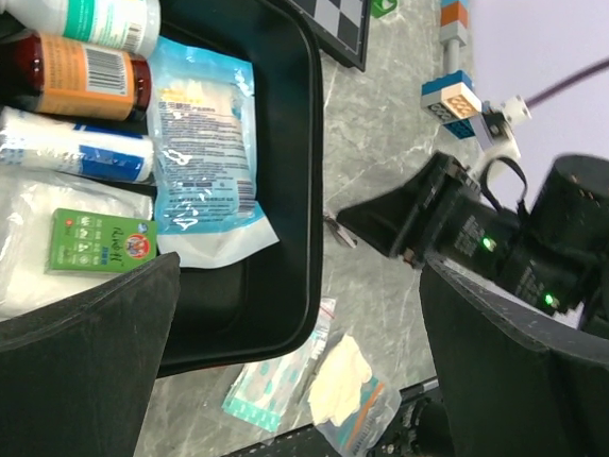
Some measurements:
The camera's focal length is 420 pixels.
How wide is the green box, for grasping purposes? roughly 34 millimetres
Work out which of the brown bottle and the blue-white packet @ [212, 219] is closer to the camera. the brown bottle
What depth does the camera see the green box at? roughly 236 millimetres
